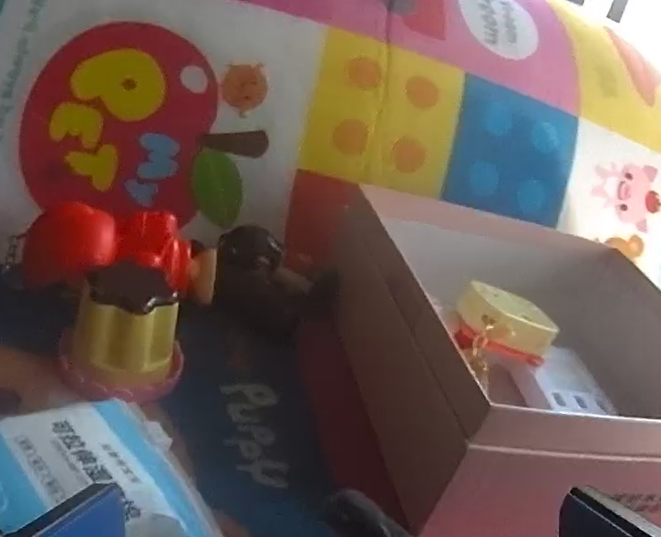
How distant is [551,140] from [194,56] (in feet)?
0.836

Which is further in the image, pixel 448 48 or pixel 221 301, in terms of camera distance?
pixel 448 48

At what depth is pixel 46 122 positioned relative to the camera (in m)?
0.359

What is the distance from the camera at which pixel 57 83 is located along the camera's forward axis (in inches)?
14.27

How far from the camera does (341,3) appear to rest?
428mm

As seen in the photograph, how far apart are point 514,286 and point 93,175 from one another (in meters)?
0.267

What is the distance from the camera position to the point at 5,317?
0.292 m

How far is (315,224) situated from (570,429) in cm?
22.5

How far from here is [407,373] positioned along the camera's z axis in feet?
0.915

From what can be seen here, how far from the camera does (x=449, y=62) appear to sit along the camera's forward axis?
1.461ft

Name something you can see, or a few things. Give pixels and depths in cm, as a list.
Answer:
- red toy (105, 244): 29.9 cm
- pink open box (602, 463): 24.3 cm
- blue tissue pack (36, 490): 16.0 cm
- yellow cheese keychain (506, 322): 34.5 cm
- yellow pudding toy (123, 331): 26.2 cm

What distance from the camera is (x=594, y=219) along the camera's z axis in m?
0.488

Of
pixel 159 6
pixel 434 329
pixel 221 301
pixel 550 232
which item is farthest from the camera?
pixel 550 232

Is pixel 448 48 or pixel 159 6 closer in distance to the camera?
pixel 159 6

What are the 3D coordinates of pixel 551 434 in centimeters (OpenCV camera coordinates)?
(7.9, 5.8, 23.0)

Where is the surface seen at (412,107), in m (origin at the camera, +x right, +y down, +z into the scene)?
(0.053, -0.105, 0.434)

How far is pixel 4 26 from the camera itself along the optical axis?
0.354 metres

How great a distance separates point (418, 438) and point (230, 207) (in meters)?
0.196
